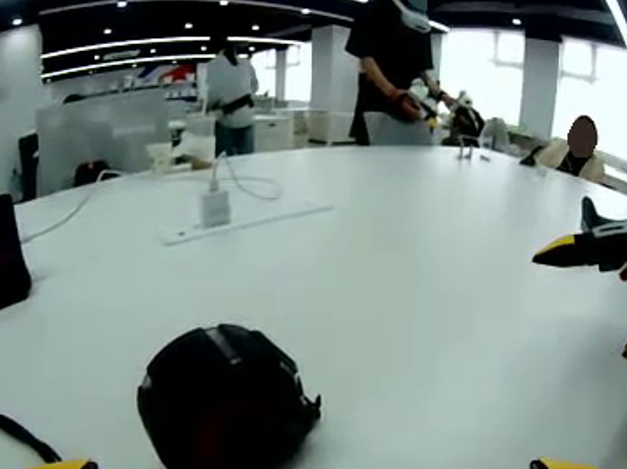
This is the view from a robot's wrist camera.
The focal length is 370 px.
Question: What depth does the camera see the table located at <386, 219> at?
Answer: 24.8 in

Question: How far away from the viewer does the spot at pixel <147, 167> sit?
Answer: 43.5 in

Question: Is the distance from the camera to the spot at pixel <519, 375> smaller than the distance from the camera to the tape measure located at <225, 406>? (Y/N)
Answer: N

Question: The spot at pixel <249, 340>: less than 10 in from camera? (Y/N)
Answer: Y

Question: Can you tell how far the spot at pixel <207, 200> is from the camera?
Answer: 21.7 in

